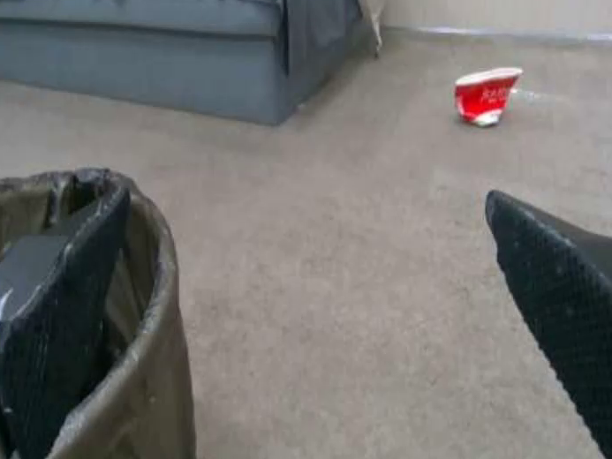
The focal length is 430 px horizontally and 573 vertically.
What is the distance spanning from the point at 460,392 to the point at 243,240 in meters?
0.374

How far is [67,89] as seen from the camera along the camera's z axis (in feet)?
4.239

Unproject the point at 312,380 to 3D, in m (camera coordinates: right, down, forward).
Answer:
(0.006, 0.135, 0.520)

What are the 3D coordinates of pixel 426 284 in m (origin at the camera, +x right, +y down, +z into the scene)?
(0.167, 0.058, 0.631)

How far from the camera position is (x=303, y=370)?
531mm

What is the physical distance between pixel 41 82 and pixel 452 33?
138.4cm

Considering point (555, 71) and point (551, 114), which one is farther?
point (555, 71)

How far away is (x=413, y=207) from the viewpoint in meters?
0.775

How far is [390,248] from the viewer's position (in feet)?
2.287

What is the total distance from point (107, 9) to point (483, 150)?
37.17 inches

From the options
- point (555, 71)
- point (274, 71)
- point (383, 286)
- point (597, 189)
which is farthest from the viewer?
point (555, 71)

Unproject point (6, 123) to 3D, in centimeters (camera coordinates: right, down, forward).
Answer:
(-87.0, -23.1, 114.9)

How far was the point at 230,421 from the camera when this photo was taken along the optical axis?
481mm

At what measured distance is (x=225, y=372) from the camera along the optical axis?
52.8cm

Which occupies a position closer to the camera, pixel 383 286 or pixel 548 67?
pixel 383 286

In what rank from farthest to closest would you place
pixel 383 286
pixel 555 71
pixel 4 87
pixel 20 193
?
pixel 4 87 → pixel 555 71 → pixel 383 286 → pixel 20 193

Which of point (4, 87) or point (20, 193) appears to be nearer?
point (20, 193)

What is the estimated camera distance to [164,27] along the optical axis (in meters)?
1.019

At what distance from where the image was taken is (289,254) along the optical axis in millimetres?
697

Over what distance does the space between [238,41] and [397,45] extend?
0.652m

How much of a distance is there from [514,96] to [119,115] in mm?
1017

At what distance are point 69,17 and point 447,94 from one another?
3.414 ft

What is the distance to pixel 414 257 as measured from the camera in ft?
2.228
